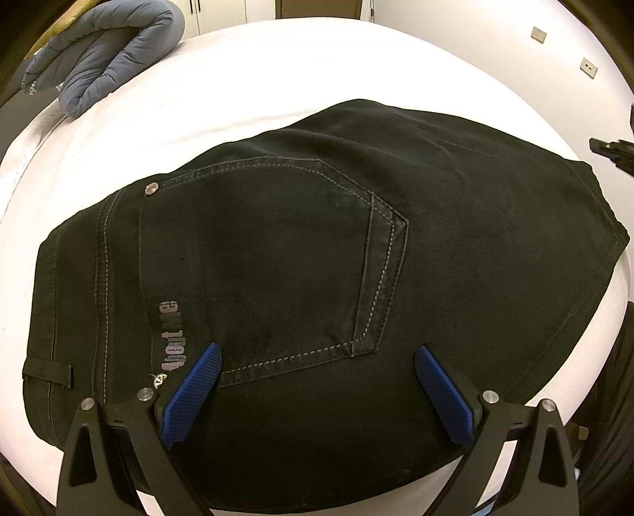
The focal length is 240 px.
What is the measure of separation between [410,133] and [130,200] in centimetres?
23.8

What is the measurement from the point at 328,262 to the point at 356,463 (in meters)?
0.11

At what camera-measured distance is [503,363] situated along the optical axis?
4.58 inches

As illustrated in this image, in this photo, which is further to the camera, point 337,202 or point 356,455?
point 337,202

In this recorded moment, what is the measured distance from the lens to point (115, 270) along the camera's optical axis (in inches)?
5.24

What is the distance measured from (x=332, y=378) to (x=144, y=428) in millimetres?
93

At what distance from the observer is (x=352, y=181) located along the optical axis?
0.501 feet

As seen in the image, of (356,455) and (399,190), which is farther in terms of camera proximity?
(399,190)

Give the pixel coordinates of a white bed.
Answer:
(246,79)

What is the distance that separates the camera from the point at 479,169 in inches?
6.51

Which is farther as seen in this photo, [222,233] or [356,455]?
[222,233]

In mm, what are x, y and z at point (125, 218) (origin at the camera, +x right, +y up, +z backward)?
(-150, 40, -146)

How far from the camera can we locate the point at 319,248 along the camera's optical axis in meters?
0.14

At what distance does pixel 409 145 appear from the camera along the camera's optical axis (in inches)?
6.53

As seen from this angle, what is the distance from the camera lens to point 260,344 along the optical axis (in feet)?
0.41

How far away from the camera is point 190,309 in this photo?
128 mm

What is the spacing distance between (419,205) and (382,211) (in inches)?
1.05

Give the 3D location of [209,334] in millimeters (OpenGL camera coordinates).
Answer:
(-60, -36, -124)
